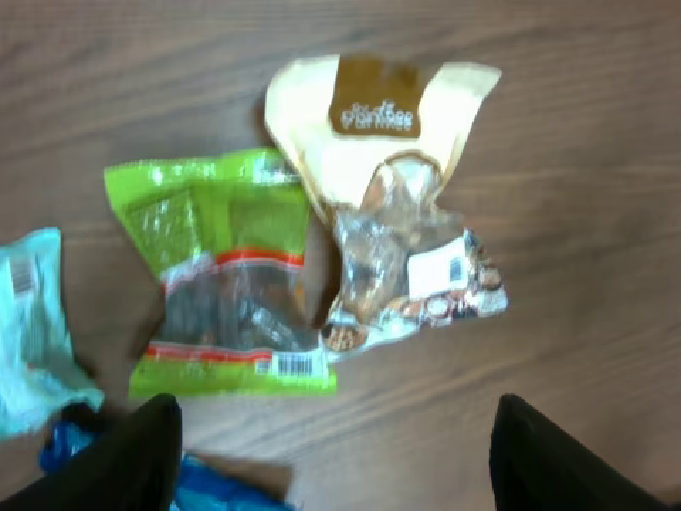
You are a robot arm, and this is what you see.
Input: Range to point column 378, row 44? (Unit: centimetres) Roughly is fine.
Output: About 35 cm.
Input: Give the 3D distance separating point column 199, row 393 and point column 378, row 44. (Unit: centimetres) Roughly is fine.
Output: About 29 cm.
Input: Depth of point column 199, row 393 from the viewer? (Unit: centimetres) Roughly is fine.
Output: About 32 cm.
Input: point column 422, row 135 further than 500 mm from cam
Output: No.
